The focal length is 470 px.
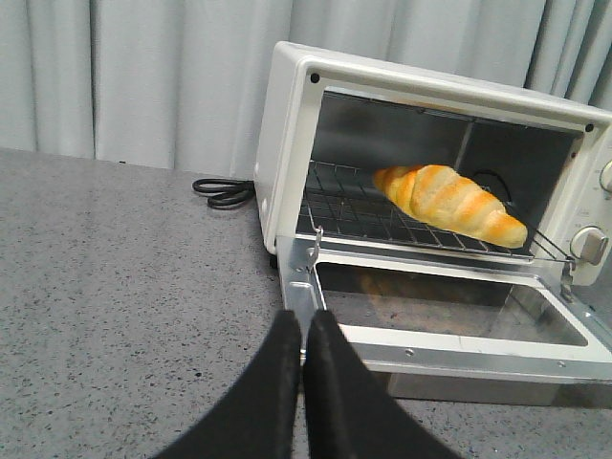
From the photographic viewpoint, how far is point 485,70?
72.5 centimetres

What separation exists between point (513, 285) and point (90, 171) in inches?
20.23

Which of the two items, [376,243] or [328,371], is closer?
[328,371]

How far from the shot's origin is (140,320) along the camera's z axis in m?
0.354

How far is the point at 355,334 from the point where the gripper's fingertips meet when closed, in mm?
224

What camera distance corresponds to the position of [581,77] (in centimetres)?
74.5

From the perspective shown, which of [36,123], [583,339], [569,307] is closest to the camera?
[583,339]

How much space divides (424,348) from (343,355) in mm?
261

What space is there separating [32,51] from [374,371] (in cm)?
57.4

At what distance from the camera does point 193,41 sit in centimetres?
63.3

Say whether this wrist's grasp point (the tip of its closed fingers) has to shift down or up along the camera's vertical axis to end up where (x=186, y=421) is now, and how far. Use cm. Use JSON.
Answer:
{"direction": "down", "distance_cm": 9.1}

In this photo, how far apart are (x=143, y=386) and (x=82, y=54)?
469 mm

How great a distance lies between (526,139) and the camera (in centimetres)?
53.0

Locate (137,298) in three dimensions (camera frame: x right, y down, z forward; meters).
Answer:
(-0.135, 0.071, 0.379)

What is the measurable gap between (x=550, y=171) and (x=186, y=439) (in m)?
0.506

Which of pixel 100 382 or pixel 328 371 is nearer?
pixel 328 371

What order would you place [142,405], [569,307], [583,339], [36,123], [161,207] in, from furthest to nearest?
1. [36,123]
2. [161,207]
3. [569,307]
4. [583,339]
5. [142,405]

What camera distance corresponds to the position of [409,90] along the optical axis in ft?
1.302

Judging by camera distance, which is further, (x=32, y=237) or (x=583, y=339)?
(x=32, y=237)

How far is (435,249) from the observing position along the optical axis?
18.70 inches

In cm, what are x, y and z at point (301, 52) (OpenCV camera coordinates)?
(-0.4, -14.4, 43.1)

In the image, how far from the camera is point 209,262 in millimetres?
452

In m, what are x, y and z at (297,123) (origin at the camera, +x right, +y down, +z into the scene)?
(-0.007, -0.072, 0.394)

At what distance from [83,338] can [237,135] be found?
1.326 feet

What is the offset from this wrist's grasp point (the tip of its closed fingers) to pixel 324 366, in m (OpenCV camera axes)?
(0.004, -0.005, -0.032)

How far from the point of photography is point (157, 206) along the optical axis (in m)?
0.551

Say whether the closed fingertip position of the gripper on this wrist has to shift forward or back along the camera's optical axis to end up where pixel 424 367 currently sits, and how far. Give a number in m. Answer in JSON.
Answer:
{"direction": "forward", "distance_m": 0.196}
